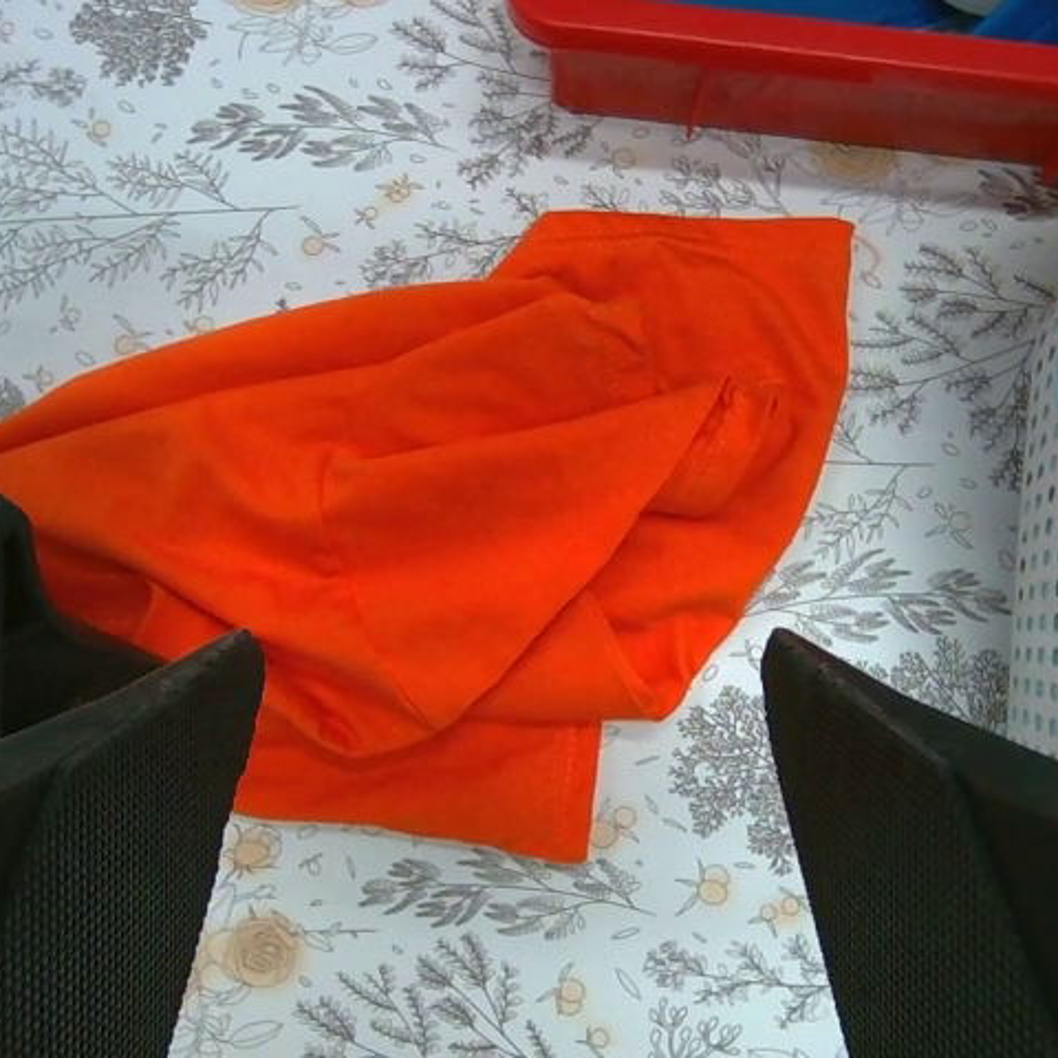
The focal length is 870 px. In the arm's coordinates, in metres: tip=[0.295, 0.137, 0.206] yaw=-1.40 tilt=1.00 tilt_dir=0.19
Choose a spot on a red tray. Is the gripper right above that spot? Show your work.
Red tray: at (940, 93)
Going straight down, the gripper lands at: (531, 649)
Error right in the image: about 0.149 m
Error up in the image: about 0.199 m
Image right, in the arm's axes = (cos(yaw), sin(yaw)) = (cos(-1.40), sin(-1.40)) = (0.170, -0.985)
Image up, in the arm's axes = (-sin(yaw), cos(yaw)) = (0.985, 0.170)
Move = error right * image right + error up * image up = 0.149 * (0.170, -0.985) + 0.199 * (0.985, 0.170) = (0.221, -0.113) m
Goal = tip + move = (0.295, 0.137) + (0.221, -0.113) = (0.516, 0.024) m
Distance to move = sqrt(0.221^2 + (-0.113)^2) = 0.248 m
Lined up (within 0.02 m)? 0.248 >= 0.02, so no
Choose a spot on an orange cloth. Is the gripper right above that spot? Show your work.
Orange cloth: at (488, 508)
Going straight down, the gripper lands at: (531, 649)
Error right in the image: about -0.015 m
Error up in the image: about 0.051 m
Image right, in the arm's axes = (cos(yaw), sin(yaw)) = (cos(-1.40), sin(-1.40)) = (0.170, -0.985)
Image up, in the arm's axes = (-sin(yaw), cos(yaw)) = (0.985, 0.170)
Move = error right * image right + error up * image up = -0.015 * (0.170, -0.985) + 0.051 * (0.985, 0.170) = (0.048, 0.023) m
Goal = tip + move = (0.295, 0.137) + (0.048, 0.023) = (0.343, 0.160) m
Distance to move = sqrt(0.048^2 + 0.023^2) = 0.053 m
Lined up (within 0.02 m)? 0.053 >= 0.02, so no
